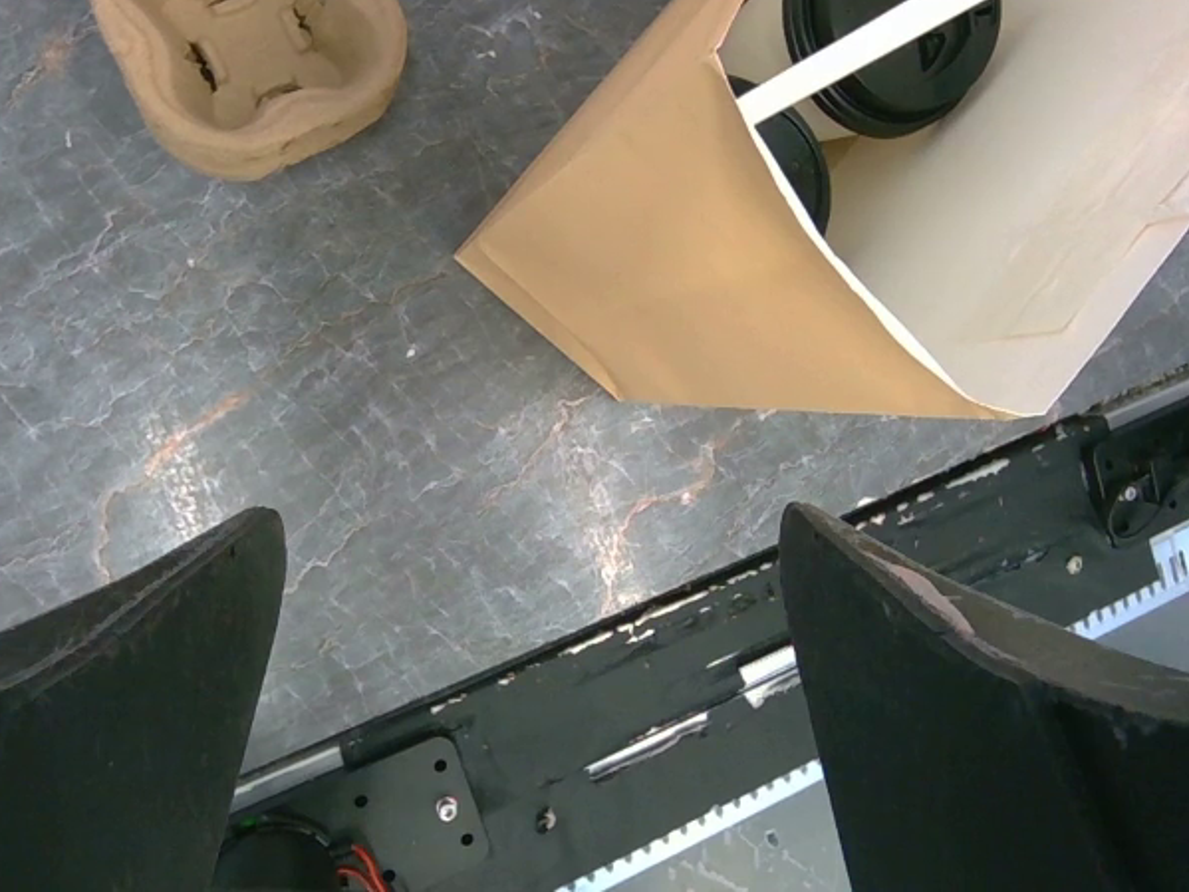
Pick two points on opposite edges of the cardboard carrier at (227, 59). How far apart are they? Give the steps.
Physical size ~ 10.5 cm
Endpoints: (116, 59), (405, 59)
Apparent size = 405 - 116 = 289 px
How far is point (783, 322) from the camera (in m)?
0.218
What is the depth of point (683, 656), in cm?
45.4
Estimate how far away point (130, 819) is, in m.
0.093
